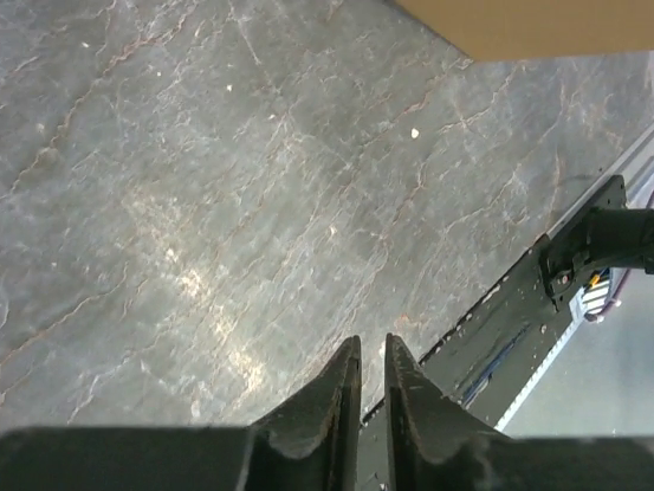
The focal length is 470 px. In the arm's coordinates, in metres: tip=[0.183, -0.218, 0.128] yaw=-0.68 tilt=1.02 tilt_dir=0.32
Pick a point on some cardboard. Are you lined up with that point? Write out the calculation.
Cardboard: at (494, 30)
Spot straight below the gripper: (218, 311)
Error right in the picture ≈ 0.175 m
Error up in the picture ≈ 0.178 m
Picture right, in the arm's axes = (cos(yaw), sin(yaw)) = (cos(-0.68), sin(-0.68)) = (0.778, -0.629)
Picture up, in the arm's axes = (-sin(yaw), cos(yaw)) = (0.629, 0.778)
Move = error right × picture right + error up × picture up = 0.175 × (0.778, -0.629) + 0.178 × (0.629, 0.778) = (0.248, 0.028) m
Goal = tip + move = (0.183, -0.218) + (0.248, 0.028) = (0.431, -0.190) m
Length of the move = √(0.248² + 0.028²) = 0.250 m
Lined up (within 0.02 m)? 0.250 ≥ 0.02, so no
